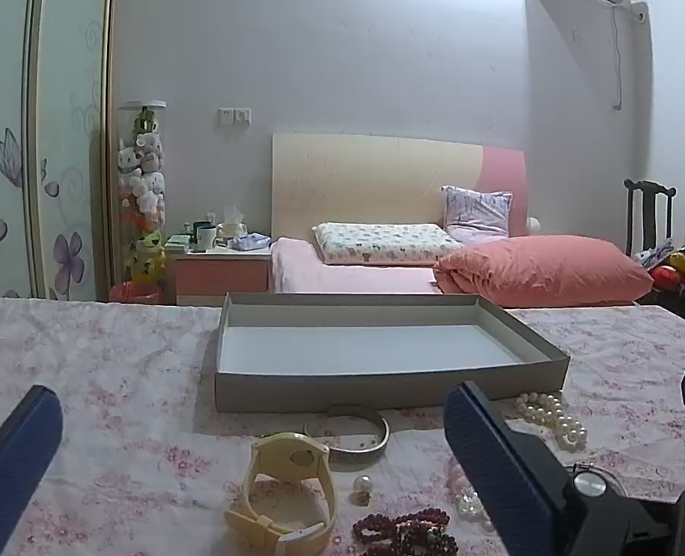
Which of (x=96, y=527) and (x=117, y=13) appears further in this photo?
(x=117, y=13)

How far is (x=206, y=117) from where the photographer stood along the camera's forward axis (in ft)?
7.12

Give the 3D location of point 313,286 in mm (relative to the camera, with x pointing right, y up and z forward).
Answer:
(-106, -30, 1683)

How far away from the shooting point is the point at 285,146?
2241 mm

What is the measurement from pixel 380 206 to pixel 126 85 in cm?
147.3

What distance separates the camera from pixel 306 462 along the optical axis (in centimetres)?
25.8

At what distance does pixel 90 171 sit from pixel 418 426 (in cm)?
208.6

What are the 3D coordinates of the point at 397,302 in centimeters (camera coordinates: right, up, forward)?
(6.8, -3.0, 56.1)

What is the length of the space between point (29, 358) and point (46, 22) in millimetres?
1567

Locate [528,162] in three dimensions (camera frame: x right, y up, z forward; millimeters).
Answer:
(1146, 673, 2558)

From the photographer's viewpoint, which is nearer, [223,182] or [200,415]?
[200,415]

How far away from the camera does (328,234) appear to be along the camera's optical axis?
212.7 centimetres

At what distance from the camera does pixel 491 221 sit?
238.7 centimetres

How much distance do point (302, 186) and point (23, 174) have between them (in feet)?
4.42

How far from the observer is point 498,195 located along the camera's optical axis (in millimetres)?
2435

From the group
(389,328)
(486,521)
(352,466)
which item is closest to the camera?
(486,521)

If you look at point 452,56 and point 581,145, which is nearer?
point 452,56

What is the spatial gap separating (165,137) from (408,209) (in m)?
1.32

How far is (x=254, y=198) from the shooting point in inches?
91.19

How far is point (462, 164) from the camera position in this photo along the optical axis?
2.42 metres

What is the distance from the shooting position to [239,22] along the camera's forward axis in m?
2.08

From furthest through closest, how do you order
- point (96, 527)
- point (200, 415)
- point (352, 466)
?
point (200, 415), point (352, 466), point (96, 527)

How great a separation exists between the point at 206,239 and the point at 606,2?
3133 mm
